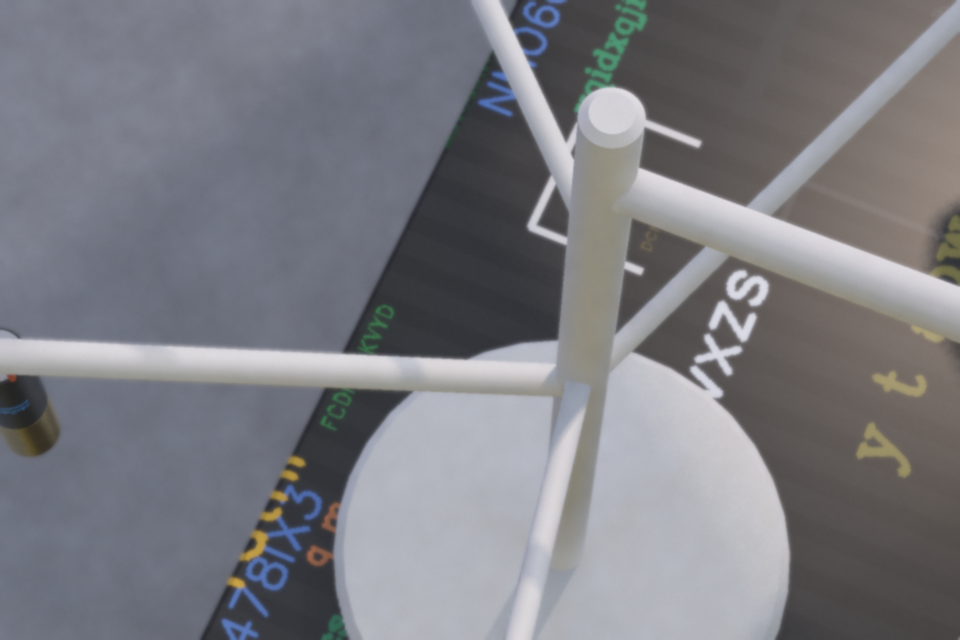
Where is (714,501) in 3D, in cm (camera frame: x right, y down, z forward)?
(6.9, 5.4, 73.2)

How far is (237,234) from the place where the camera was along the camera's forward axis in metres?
1.648

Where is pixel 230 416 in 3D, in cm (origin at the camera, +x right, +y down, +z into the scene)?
(-16.2, 6.2, 159.9)

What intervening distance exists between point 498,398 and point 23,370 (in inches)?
8.89

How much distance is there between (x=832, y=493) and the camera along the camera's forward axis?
2.453 feet

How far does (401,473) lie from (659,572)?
0.268 feet

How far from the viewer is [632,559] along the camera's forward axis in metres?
0.725

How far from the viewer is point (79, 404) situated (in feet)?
5.257

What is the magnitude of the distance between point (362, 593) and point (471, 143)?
157 millimetres

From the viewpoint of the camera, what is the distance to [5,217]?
5.421 ft

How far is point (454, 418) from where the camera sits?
2.433 ft

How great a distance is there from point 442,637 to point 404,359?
16.1 cm

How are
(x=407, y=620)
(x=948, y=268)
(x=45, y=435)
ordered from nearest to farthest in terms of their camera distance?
(x=45, y=435), (x=407, y=620), (x=948, y=268)

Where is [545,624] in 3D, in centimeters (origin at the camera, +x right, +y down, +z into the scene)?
(1.9, 8.8, 71.8)

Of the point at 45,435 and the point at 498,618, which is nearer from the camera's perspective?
the point at 45,435

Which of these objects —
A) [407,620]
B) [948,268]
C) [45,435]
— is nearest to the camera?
[45,435]

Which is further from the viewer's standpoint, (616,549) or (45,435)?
(616,549)

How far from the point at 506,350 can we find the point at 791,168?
0.577ft

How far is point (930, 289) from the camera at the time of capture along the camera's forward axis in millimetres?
458

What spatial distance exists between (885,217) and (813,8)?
0.078m

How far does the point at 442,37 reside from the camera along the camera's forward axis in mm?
1705

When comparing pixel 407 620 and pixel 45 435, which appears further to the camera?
pixel 407 620

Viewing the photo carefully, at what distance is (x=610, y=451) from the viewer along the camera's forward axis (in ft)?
2.420
